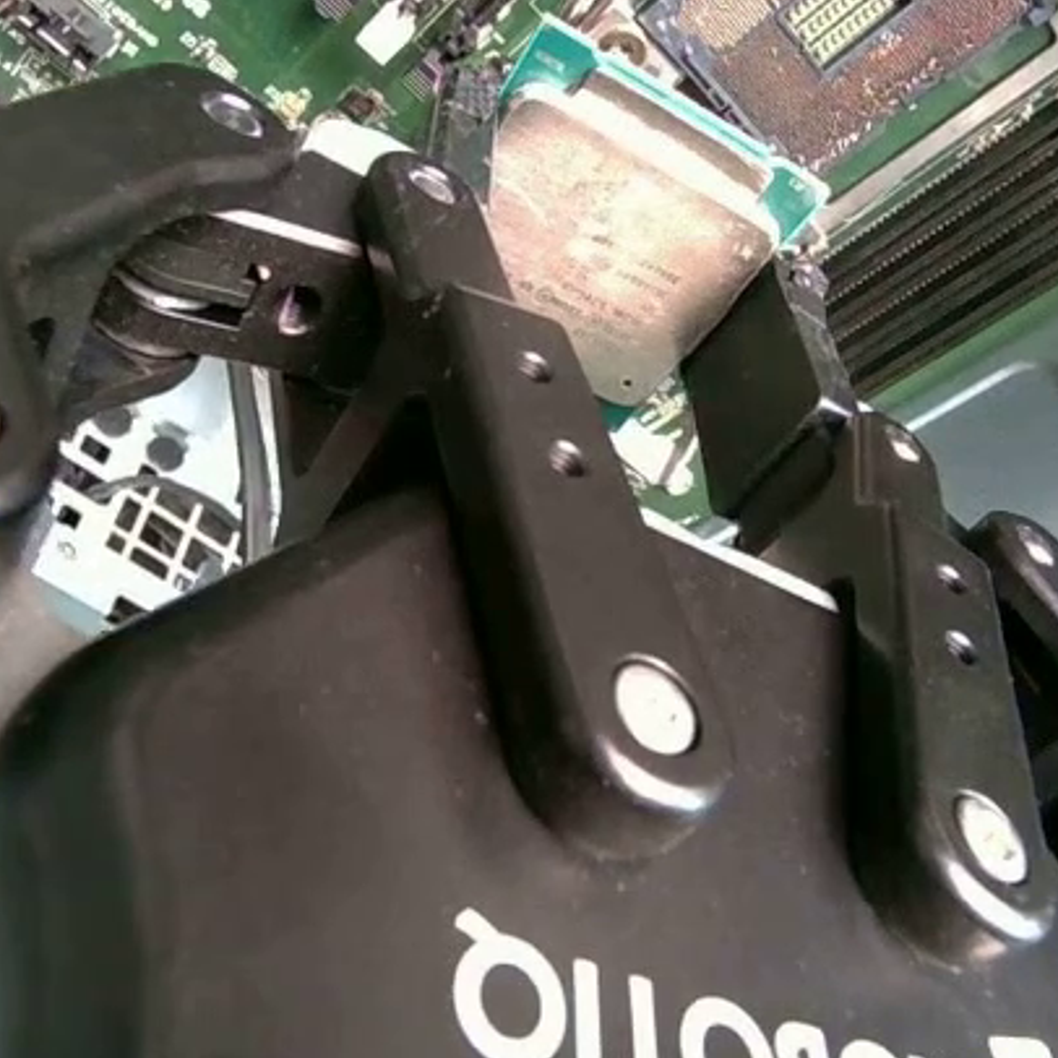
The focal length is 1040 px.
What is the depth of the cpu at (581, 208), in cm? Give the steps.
Physical size ≈ 4.2 cm
Edges: (490, 152), (731, 301)
Apparent size = √((731 − 490)² + (301 − 152)²) = 283 px
Depth = focal length × physical size / apparent size = 1040 × 4.2 / 283 = 15.4 cm
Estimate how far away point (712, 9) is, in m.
0.189
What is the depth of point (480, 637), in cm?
7.6
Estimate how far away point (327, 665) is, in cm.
6.7
